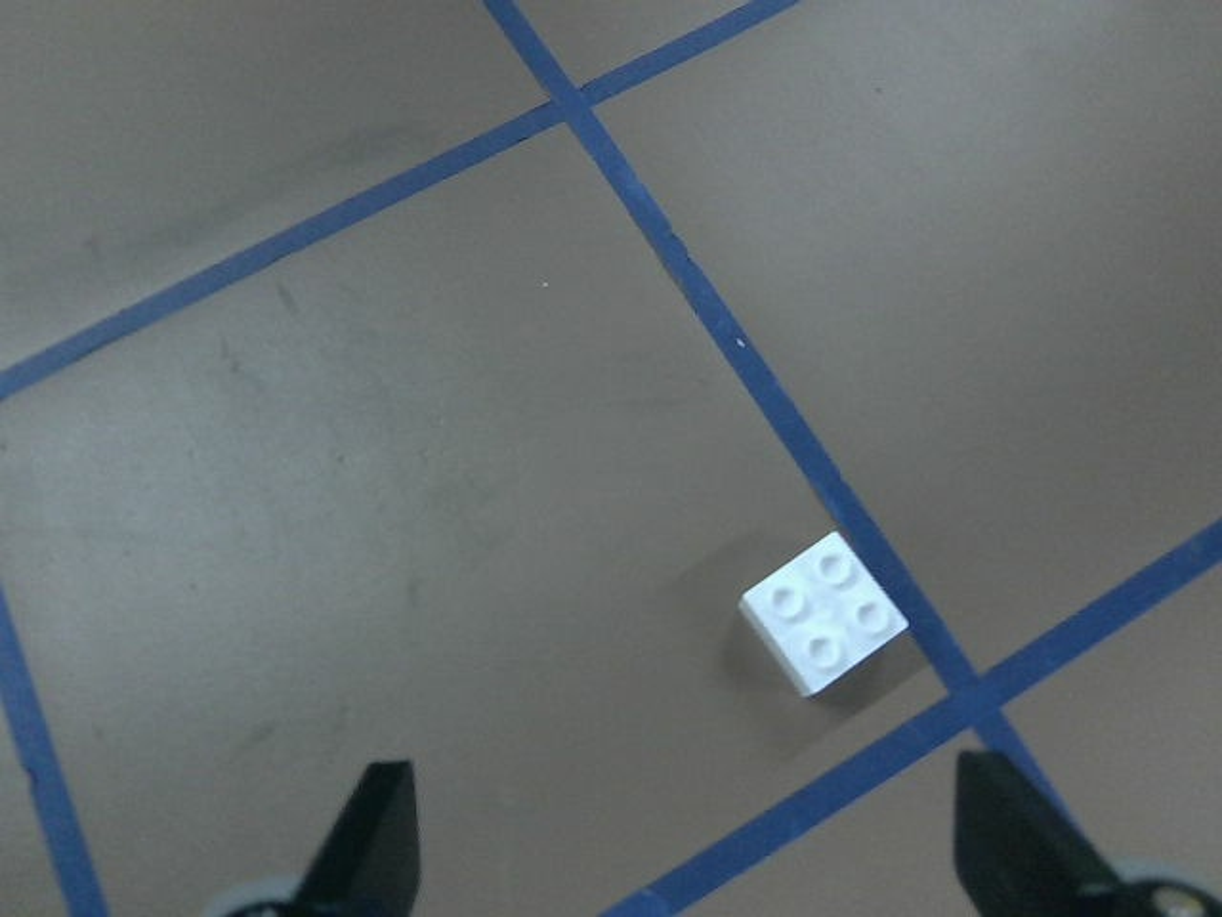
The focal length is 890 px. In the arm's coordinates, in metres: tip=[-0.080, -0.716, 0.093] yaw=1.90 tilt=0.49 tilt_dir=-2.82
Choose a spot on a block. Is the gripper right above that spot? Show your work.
Block: pixel (827, 614)
Spot straight below the gripper: (662, 789)
Gap right in the picture ≈ 0.045 m
Gap up in the picture ≈ 0.043 m
Picture right, in the arm's axes = (cos(yaw), sin(yaw)) = (cos(1.90), sin(1.90)) = (-0.323, 0.946)
Picture up, in the arm's axes = (-sin(yaw), cos(yaw)) = (-0.946, -0.323)
Move = gap right * picture right + gap up * picture up = 0.045 * (-0.323, 0.946) + 0.043 * (-0.946, -0.323) = (-0.055, 0.029) m
Target = tip + move = (-0.080, -0.716) + (-0.055, 0.029) = (-0.135, -0.687) m
Distance to move = sqrt((-0.055)^2 + 0.029^2) = 0.062 m
Lined up (within 0.02 m)? 0.062 >= 0.02, so no
